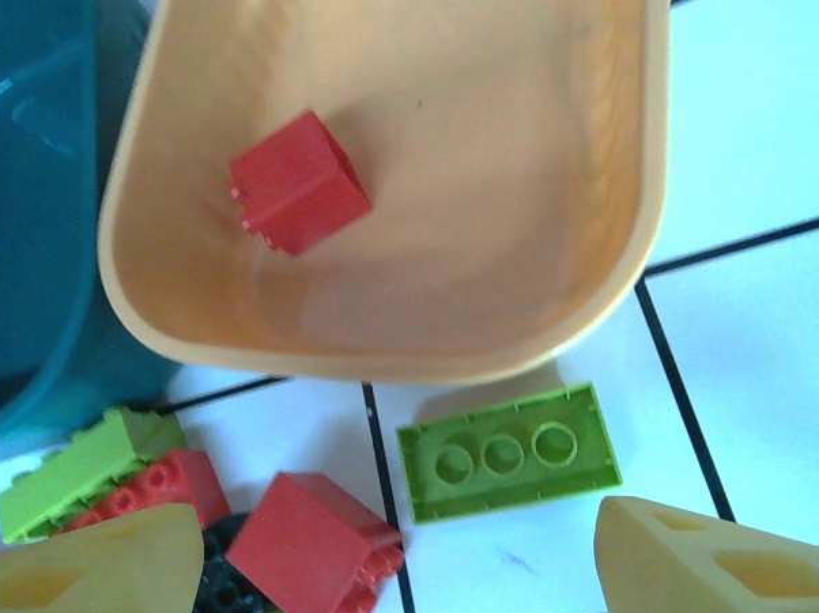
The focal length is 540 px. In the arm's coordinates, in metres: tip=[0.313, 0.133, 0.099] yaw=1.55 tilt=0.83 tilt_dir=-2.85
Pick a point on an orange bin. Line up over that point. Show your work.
Orange bin: pixel (499, 125)
Spot straight below the gripper: (478, 519)
Offset right in the picture ≈ 0.018 m
Offset up in the picture ≈ 0.142 m
Picture right, in the arm's axes = (cos(yaw), sin(yaw)) = (cos(1.55), sin(1.55)) = (0.021, 1.000)
Picture up, in the arm's axes = (-sin(yaw), cos(yaw)) = (-1.000, 0.021)
Move = offset right × picture right + offset up × picture up = 0.018 × (0.021, 1.000) + 0.142 × (-1.000, 0.021) = (-0.142, 0.021) m
Goal = tip + move = (0.313, 0.133) + (-0.142, 0.021) = (0.171, 0.154) m
Length of the move = √((-0.142)² + 0.021²) = 0.144 m
Lined up before moving (within 0.02 m)? 0.144 ≥ 0.02, so no
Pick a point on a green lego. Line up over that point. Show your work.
Green lego: pixel (533, 449)
Spot straight below the gripper: (478, 519)
Offset right in the picture ≈ 0.019 m
Offset up in the picture ≈ 0.019 m
Picture right, in the arm's axes = (cos(yaw), sin(yaw)) = (cos(1.55), sin(1.55)) = (0.021, 1.000)
Picture up, in the arm's axes = (-sin(yaw), cos(yaw)) = (-1.000, 0.021)
Move = offset right × picture right + offset up × picture up = 0.019 × (0.021, 1.000) + 0.019 × (-1.000, 0.021) = (-0.019, 0.019) m
Goal = tip + move = (0.313, 0.133) + (-0.019, 0.019) = (0.294, 0.152) m
Length of the move = √((-0.019)² + 0.019²) = 0.027 m
Lined up before moving (within 0.02 m)? 0.027 ≥ 0.02, so no
